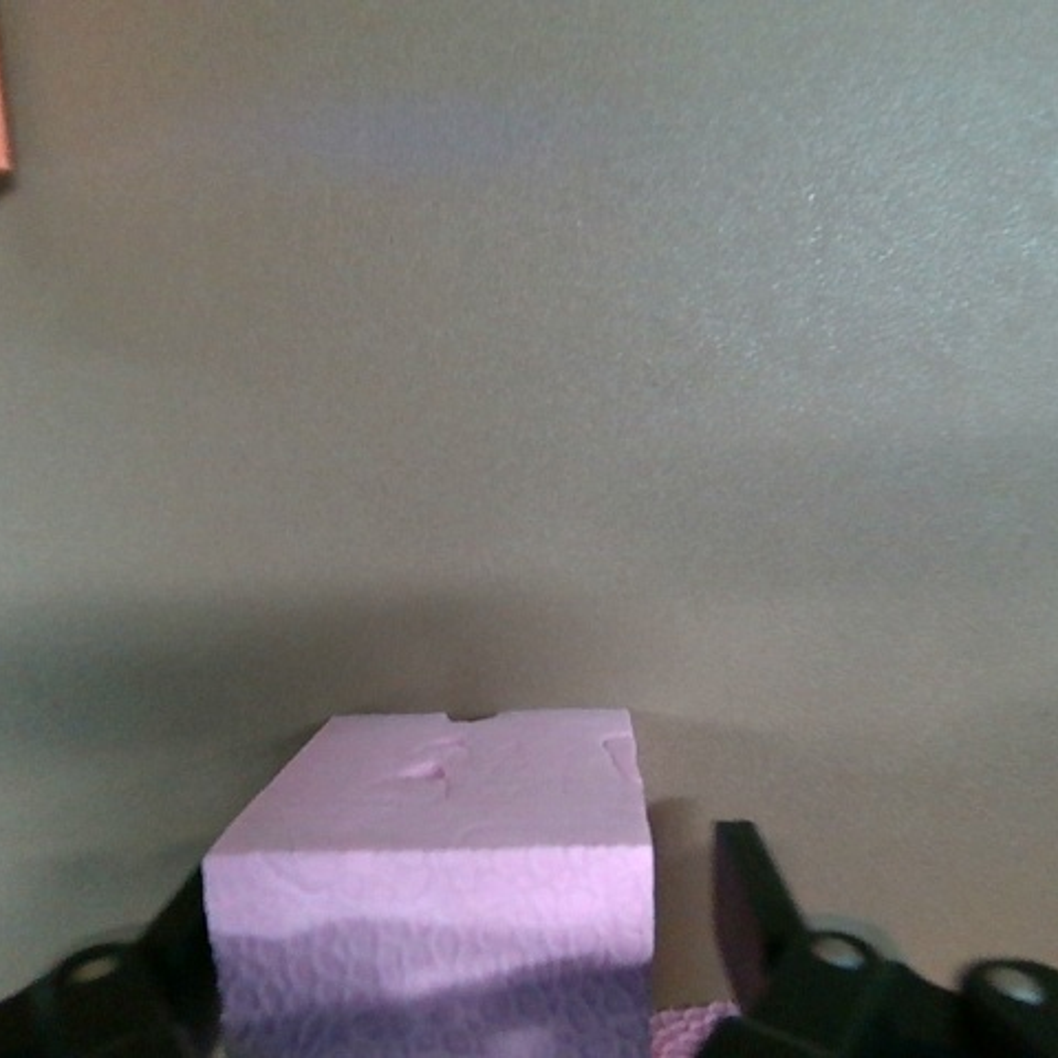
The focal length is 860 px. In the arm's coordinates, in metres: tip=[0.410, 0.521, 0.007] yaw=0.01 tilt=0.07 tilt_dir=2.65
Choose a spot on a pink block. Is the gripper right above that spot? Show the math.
Pink block: pixel (430, 891)
Spot straight below the gripper: (495, 842)
Gap right in the picture ≈ -0.003 m
Gap up in the picture ≈ 0.016 m, after correcting for the viewing angle (in raw pixels, the point is below the landing spot)
Picture right, in the arm's axes = (cos(yaw), sin(yaw)) = (cos(0.01), sin(0.01)) = (1.000, 0.010)
Picture up, in the arm's axes = (-sin(yaw), cos(yaw)) = (-0.010, 1.000)
Move = gap right × picture right + gap up × picture up = -0.003 × (1.000, 0.010) + 0.016 × (-0.010, 1.000) = (-0.003, 0.016) m
Target = tip + move = (0.410, 0.521) + (-0.003, 0.016) = (0.407, 0.537) m
Length of the move = √((-0.003)² + 0.016²) = 0.016 m
Lined up (within 0.02 m)? 0.016 < 0.02, so yes
